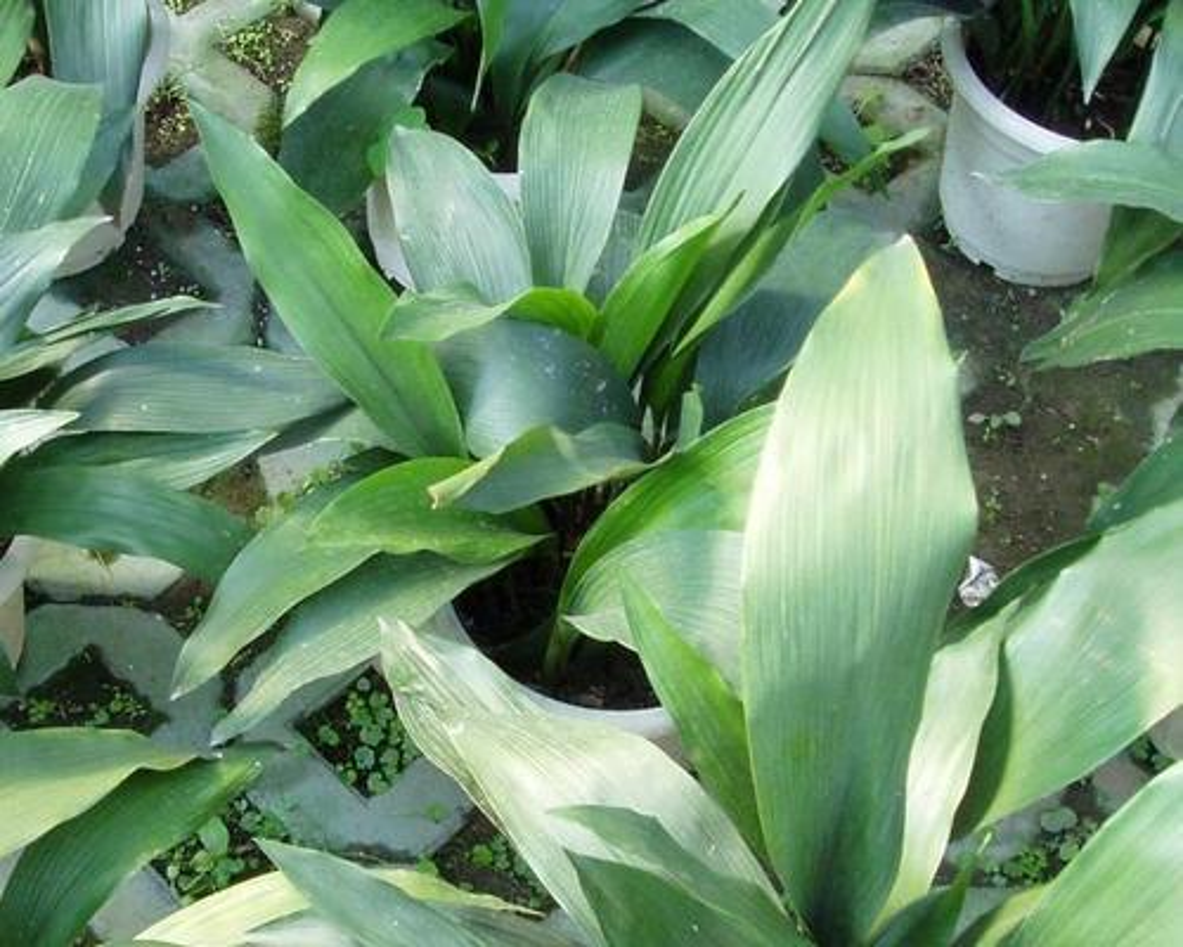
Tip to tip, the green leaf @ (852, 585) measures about 0.4 m.
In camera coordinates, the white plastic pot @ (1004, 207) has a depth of 2.4 m.
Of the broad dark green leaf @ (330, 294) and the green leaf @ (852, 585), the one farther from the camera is the broad dark green leaf.
